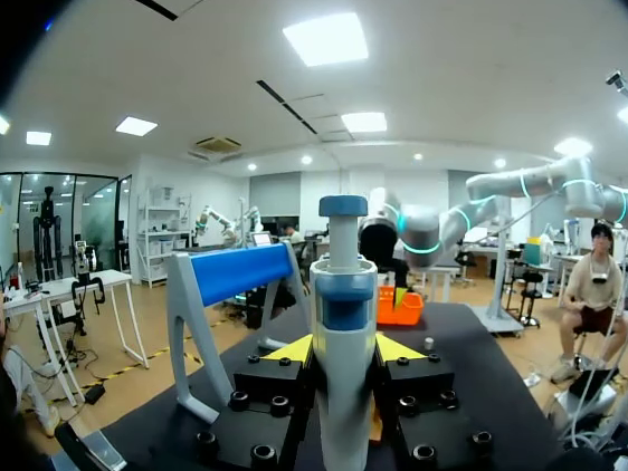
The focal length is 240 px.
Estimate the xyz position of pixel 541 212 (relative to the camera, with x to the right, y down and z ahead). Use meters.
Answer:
(5.572, -0.685, 3.833)

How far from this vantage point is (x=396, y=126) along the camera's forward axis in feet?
10.70

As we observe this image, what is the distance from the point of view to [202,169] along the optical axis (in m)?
5.19

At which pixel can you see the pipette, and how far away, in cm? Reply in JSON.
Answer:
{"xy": [344, 338], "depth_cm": 8.7}

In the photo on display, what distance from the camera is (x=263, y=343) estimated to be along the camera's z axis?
0.55 metres

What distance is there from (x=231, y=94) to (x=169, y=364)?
281.1 centimetres

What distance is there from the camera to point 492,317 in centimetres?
197.2

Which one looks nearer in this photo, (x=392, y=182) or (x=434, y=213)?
(x=434, y=213)

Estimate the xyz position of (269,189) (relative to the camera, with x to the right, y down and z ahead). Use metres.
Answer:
(-1.235, -1.283, 6.429)

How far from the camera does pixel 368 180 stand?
550.7 cm

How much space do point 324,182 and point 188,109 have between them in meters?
3.97

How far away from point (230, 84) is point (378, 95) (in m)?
1.69

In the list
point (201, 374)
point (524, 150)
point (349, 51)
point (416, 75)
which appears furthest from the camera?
point (524, 150)

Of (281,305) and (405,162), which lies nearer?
(281,305)

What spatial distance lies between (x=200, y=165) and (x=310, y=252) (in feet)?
10.93

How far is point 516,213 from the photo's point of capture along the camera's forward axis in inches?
167.02

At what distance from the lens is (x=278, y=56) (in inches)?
67.22

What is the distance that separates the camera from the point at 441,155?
401.8cm
